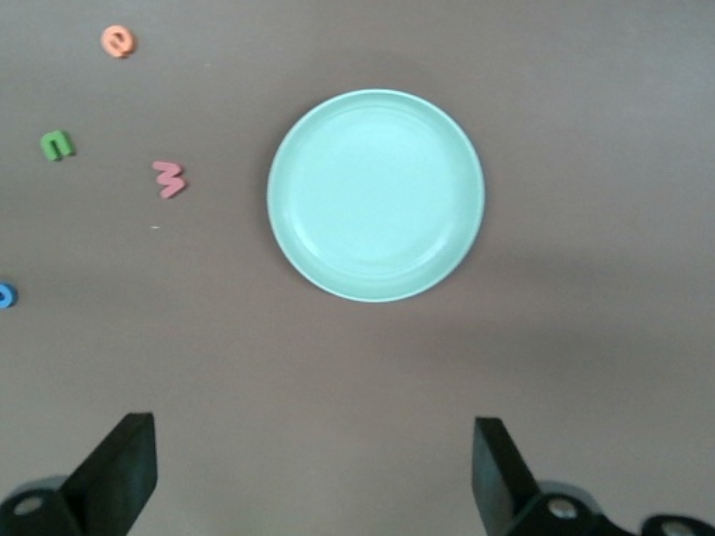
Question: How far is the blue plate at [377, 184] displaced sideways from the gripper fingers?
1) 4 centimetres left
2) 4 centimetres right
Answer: 2

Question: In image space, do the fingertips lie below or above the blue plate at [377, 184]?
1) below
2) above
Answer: 1

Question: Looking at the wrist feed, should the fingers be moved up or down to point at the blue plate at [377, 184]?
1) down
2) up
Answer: 2

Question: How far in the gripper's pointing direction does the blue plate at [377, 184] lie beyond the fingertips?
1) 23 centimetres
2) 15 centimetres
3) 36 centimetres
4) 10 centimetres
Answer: 3

